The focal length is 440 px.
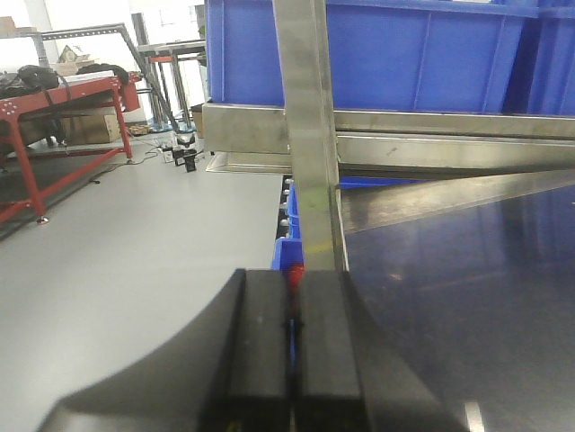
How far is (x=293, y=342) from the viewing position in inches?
3.54

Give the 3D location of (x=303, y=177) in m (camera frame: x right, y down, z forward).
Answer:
(0.036, -0.026, 0.612)

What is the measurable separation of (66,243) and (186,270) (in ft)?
2.890

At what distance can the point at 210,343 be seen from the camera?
8.2 cm

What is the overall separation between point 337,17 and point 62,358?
1.480 meters

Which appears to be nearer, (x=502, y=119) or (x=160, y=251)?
(x=502, y=119)

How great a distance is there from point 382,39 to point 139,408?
0.640m

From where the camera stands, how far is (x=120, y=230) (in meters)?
2.541

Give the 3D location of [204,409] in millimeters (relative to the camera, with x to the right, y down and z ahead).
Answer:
(-10, 29, 62)

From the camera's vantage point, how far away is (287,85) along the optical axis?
0.570 meters

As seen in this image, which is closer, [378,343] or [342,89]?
[378,343]

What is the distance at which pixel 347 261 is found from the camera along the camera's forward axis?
444 mm

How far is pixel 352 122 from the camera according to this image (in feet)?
2.086

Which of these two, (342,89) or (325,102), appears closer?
(325,102)

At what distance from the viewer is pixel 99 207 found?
298.3 centimetres

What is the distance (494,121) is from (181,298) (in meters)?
1.469

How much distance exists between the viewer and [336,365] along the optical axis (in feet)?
0.249

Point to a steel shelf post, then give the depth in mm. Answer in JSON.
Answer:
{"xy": [310, 136], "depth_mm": 592}
